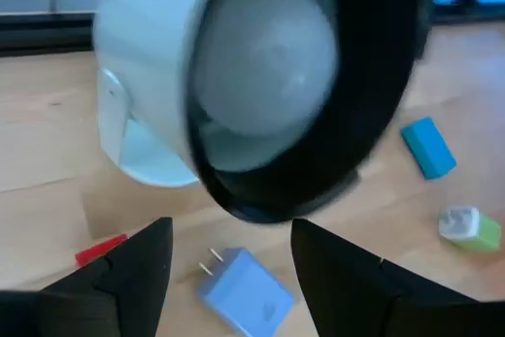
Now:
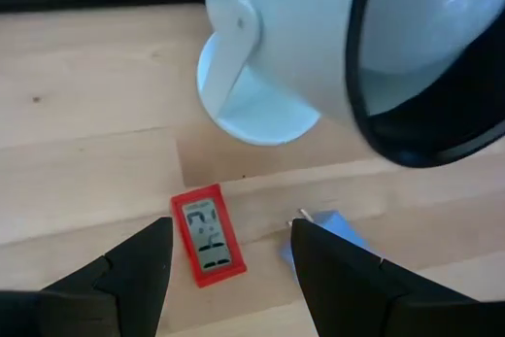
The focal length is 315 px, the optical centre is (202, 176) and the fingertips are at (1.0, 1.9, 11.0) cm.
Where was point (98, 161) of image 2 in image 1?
out of view
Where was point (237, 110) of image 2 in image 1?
[140, 157]
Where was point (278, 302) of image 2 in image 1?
out of view
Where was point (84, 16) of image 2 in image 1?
out of view
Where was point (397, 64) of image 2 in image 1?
[260, 127]
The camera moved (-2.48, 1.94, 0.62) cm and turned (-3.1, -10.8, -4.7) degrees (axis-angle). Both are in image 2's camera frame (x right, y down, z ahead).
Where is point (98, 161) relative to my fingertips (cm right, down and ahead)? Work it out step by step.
In image 1: out of view, so can't triangulate
Depth ≈ 22.4 cm
Right of the camera = (x − centre x) × depth / focal length = (98 − 202) × 22.4 / 315 = -7.4 cm
Down from the camera = (y − centre y) × depth / focal length = (161 − 176) × 22.4 / 315 = -1.1 cm
From the fingertips = (right, down, depth) − fingertips = (-7.4, -1.1, 22.4) − (1.0, 1.9, 11.0) = (-8.4, -3.0, 11.4) cm
Between the fingers? no
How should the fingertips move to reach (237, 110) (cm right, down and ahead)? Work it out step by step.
In image 1: (140, 157)
Lens distortion: small
With the camera's turn undone = (140, 157) rotated by (3.1, 10.8, 4.7) degrees = (202, 138)
Disparity in x = 202 − 237 = -35 px
Pixels from centre = 202 − 202 = 0 px
Depth = (focal length × move right − pixels from centre × move ahead) / disparity = (315 × (-2.48) − 0 × 0.62) / (-35) = (-781.2 − 0) / (-35) = -781.2 / (-35) = 22.3 cm
Right of the camera = (x − centre x) × depth / focal length = (237 − 202) × 22.3 / 315 = 2.5 cm
Down from the camera = (y − centre y) × depth / focal length = (110 − 176) × 22.3 / 315 = -4.7 cm
From the fingertips = (right, down, depth) − fingertips = (2.5, -4.7, 22.3) − (1.0, 1.9, 11.0) = (1.5, -6.6, 11.3) cm
Between the fingers? no
